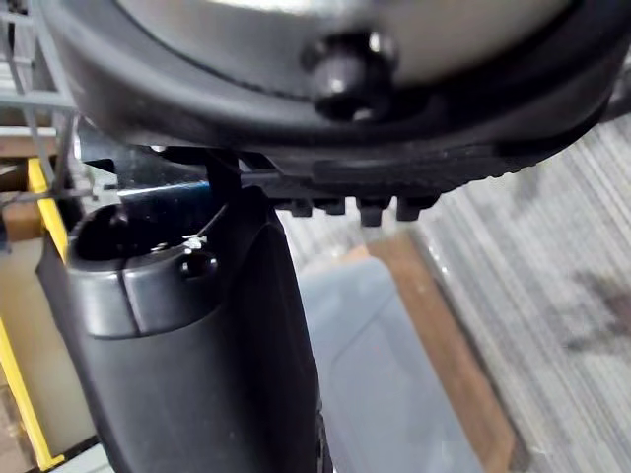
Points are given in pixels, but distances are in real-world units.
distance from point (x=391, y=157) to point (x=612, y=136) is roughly 61.6 cm
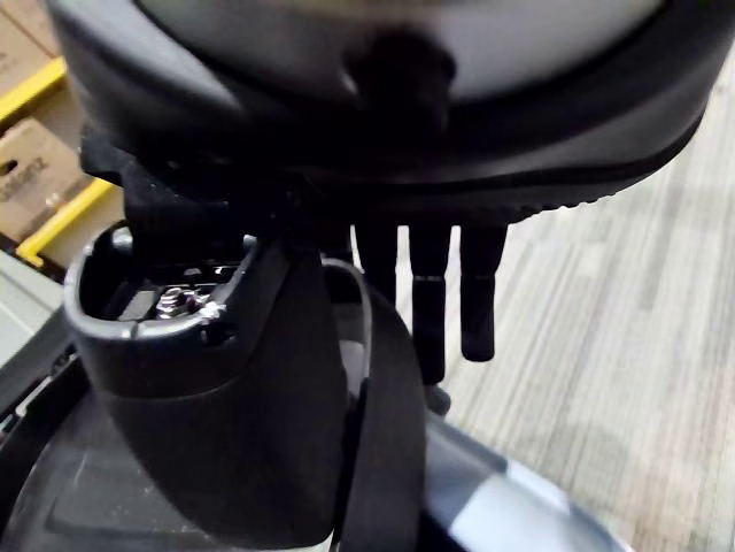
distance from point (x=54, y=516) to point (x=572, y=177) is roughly 21.8 cm
